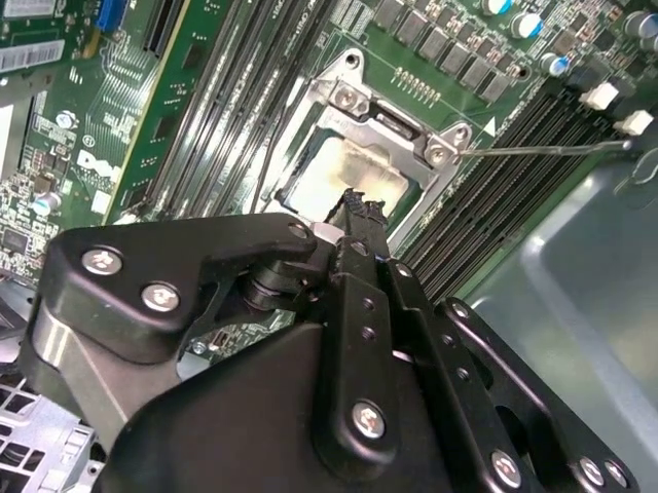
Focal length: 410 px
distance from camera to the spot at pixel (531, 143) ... 18 cm
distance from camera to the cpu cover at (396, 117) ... 17 cm
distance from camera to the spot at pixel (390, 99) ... 17 cm
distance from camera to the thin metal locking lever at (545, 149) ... 17 cm
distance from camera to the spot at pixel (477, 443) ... 7 cm
